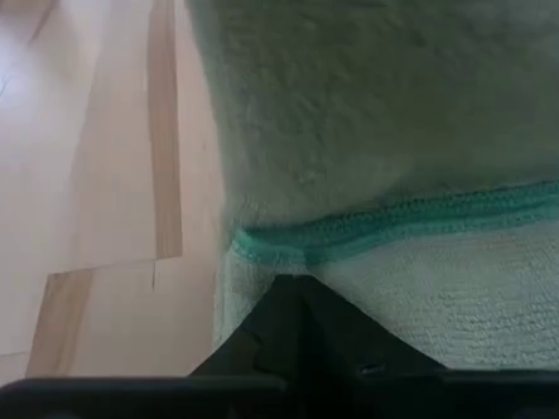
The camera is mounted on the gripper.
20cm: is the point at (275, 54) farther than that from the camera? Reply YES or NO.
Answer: NO
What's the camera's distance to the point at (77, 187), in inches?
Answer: The point at (77, 187) sits about 6.0in away.
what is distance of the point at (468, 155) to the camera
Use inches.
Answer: 4.7in or so.
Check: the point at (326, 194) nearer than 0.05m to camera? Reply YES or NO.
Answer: NO
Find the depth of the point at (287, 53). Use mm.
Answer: 94mm or so.
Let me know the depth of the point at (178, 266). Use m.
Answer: Depth: 0.129m.
